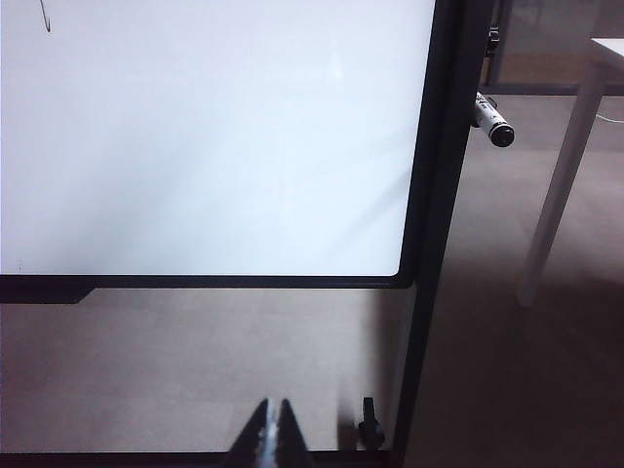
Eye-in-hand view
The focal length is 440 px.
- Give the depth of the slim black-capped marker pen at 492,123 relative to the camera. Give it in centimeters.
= 32
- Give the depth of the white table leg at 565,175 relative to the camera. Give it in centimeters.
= 117
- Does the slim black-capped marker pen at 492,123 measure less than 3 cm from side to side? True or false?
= true
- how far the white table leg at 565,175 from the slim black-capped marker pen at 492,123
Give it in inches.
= 39
